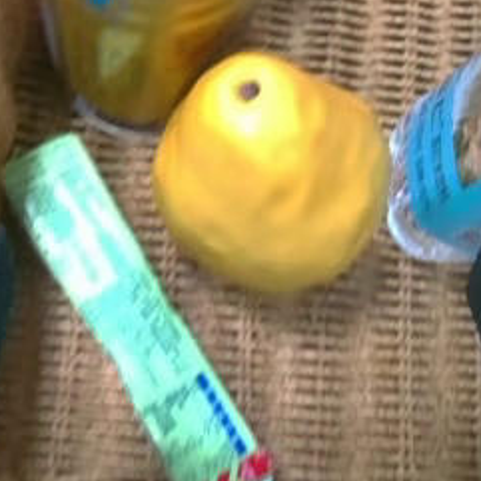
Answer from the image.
- How wide do my fingers need to spread to hold the yellow pear-shaped fruit at (x=272, y=170) in meters? A rough figure will do. Answer in JSON.
- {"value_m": 0.06}
- Tell me which of the gold can at (x=152, y=6) and the green-wrapped candy stick at (x=130, y=330) sits nearer to the lens. Answer in JSON.
- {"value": "gold can"}
- What's the depth of the yellow pear-shaped fruit at (x=272, y=170) in this frame in meters? A rough figure will do. Answer in JSON.
- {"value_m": 0.17}
